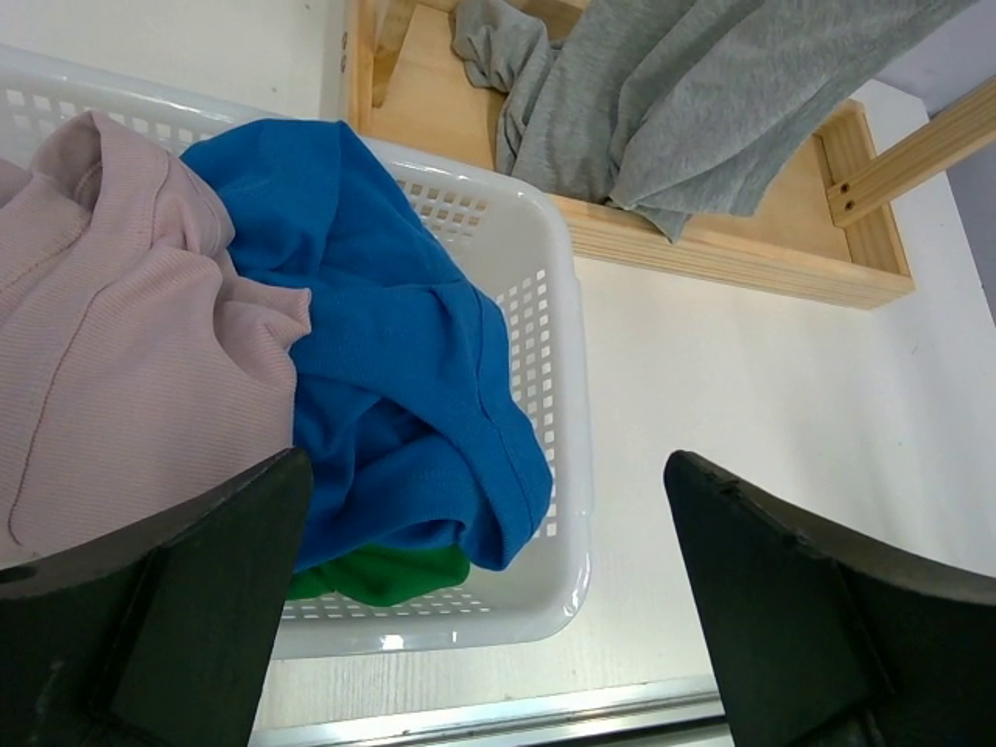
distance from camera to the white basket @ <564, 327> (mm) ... 357
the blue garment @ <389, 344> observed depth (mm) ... 280
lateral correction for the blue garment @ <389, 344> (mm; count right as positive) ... -50
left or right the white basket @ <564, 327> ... right
